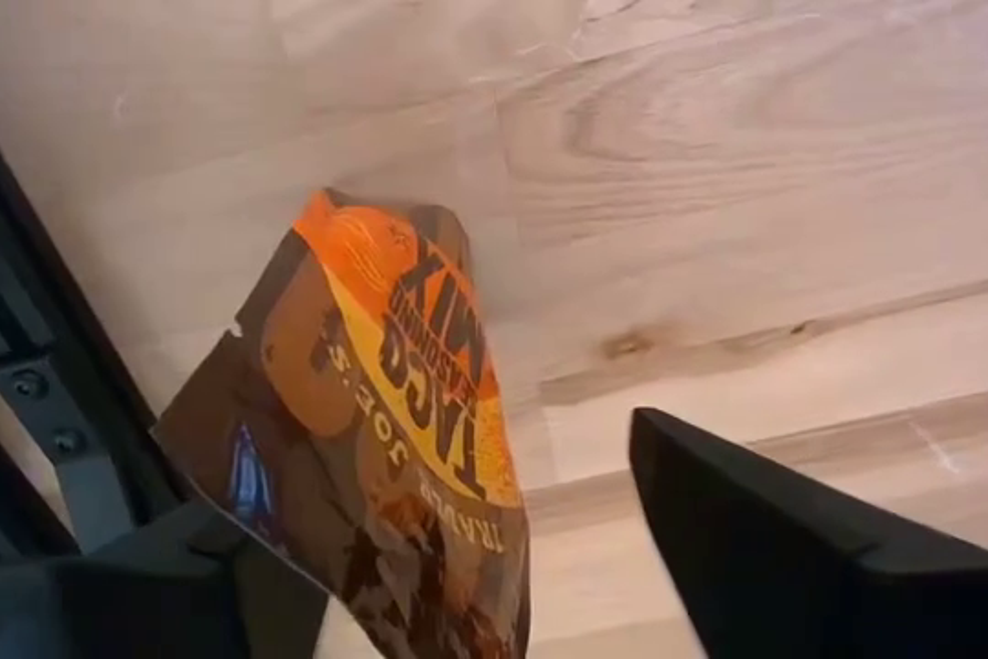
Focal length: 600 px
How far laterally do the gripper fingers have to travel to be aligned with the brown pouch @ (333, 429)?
About 2.3 cm to the left.
